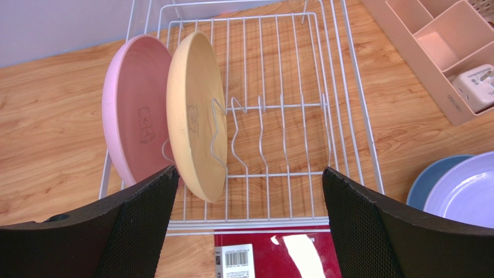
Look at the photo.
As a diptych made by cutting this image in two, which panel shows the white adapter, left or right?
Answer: Right
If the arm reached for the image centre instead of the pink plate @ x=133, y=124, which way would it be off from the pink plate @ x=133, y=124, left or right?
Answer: Right
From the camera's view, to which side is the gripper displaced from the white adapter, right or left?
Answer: Left
